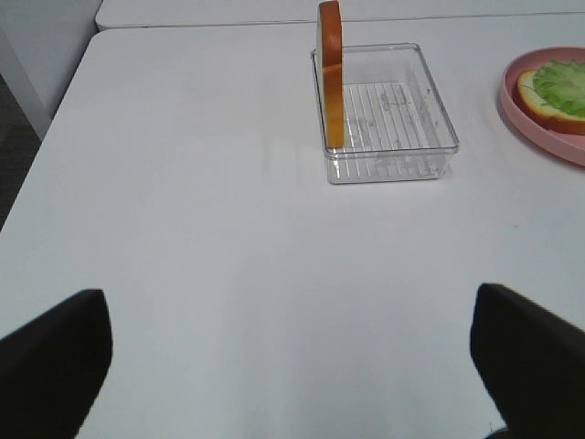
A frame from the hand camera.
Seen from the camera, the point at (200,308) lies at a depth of 15.3 inches.
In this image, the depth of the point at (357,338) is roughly 14.5 inches.
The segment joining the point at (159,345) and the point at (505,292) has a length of 12.5 inches.
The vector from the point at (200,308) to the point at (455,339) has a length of 8.4 inches.
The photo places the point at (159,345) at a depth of 14.5 inches.
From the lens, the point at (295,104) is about 22.4 inches away.
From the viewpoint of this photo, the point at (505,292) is 4.3 inches away.
